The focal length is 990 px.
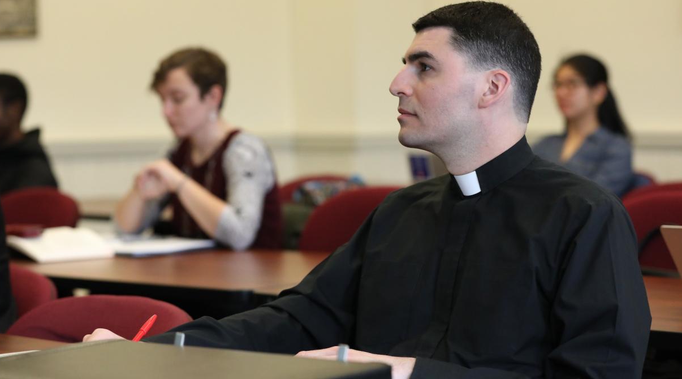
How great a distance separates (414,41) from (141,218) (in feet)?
6.60

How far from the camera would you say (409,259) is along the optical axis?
69.7 inches

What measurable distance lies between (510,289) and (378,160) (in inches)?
178

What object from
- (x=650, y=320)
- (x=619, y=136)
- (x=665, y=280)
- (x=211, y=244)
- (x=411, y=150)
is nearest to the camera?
(x=650, y=320)

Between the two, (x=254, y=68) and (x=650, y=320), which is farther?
(x=254, y=68)

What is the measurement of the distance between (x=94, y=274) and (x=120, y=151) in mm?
3106

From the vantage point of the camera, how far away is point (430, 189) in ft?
6.17

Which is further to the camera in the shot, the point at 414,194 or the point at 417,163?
the point at 417,163

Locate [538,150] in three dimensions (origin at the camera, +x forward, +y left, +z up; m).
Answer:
(5.00, -1.00, 0.20)

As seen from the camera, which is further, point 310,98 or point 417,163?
point 310,98

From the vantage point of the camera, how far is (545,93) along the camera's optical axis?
5.78 m

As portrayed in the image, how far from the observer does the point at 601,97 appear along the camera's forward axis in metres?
4.88

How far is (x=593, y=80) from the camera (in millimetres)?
4852

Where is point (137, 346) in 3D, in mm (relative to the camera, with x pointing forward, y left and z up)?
(1164, 239, -185)

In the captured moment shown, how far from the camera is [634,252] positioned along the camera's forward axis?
1552 millimetres

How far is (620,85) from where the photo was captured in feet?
17.9

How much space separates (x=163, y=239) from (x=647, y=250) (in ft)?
5.32

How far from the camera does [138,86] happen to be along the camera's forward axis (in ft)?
19.0

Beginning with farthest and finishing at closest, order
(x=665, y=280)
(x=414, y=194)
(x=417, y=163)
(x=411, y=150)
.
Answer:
(x=411, y=150) → (x=417, y=163) → (x=665, y=280) → (x=414, y=194)

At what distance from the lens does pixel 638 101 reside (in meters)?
5.40

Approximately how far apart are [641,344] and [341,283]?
1.97 feet

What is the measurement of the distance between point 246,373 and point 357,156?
5.02m

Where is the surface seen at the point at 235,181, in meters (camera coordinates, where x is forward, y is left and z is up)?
(3.41, 0.36, 0.03)
